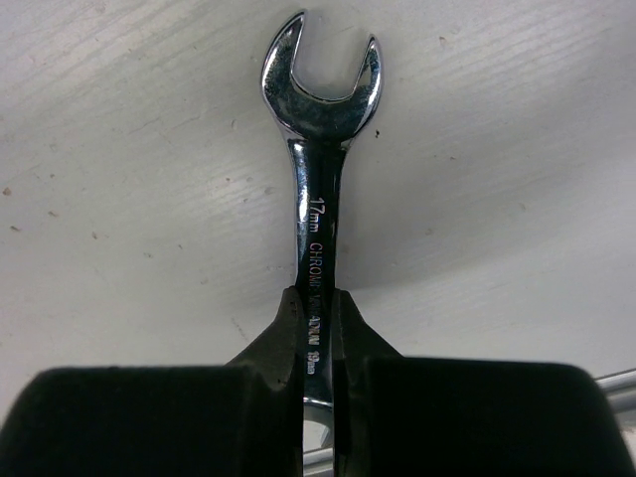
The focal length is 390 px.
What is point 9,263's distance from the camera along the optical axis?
15.5 cm

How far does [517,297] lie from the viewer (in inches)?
6.19

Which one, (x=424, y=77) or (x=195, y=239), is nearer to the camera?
(x=424, y=77)

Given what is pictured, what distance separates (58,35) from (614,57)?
0.533ft

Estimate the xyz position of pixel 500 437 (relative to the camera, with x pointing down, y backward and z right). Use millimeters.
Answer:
(16, -31, 14)

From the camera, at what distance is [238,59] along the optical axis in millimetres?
115

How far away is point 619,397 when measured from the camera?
0.186m

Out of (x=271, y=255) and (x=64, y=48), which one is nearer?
(x=64, y=48)

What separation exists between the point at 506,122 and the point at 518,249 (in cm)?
4.9

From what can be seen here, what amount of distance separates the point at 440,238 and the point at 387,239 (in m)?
0.020

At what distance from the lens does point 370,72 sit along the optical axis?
11.3 cm

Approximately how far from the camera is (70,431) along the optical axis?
3.1 centimetres

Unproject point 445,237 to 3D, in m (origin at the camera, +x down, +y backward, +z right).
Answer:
(-0.002, -0.144, 0.045)

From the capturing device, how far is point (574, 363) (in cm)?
17.6

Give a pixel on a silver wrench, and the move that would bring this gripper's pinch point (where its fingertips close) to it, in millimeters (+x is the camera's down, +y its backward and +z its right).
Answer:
(316, 179), offset (-43, 24, 0)

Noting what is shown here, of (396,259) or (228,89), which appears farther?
(396,259)

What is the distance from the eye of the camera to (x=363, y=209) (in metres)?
0.139

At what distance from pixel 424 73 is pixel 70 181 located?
0.410ft
